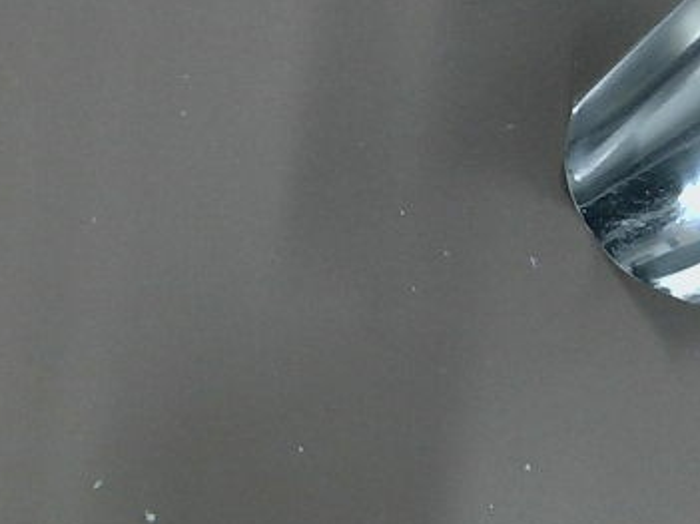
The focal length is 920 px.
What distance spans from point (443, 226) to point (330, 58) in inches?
2.57

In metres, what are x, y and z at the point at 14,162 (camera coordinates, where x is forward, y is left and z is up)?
(0.309, 0.108, 0.033)

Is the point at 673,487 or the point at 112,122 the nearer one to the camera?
the point at 673,487

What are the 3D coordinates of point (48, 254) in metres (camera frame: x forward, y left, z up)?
(0.308, 0.096, 0.003)

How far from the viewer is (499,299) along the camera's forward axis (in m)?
0.29

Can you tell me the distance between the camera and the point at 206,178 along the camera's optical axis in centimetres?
30.1

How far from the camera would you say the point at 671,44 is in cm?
27.1

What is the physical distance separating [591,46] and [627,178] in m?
0.04

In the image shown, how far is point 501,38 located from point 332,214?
7.8 cm

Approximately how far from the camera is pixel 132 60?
0.996 feet

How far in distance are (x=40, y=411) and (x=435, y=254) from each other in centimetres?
13.5

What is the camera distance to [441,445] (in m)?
0.29

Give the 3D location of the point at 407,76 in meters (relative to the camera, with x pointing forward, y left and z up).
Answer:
(0.291, -0.018, 0.059)

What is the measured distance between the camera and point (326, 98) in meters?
0.29

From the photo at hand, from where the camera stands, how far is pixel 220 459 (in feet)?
0.99

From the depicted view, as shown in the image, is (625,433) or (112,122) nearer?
(625,433)

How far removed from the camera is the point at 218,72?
11.80 inches

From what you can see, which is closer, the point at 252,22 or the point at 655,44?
the point at 655,44

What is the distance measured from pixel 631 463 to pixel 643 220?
0.248 feet

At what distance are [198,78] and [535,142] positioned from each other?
0.363ft

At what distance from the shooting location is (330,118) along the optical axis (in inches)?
11.60
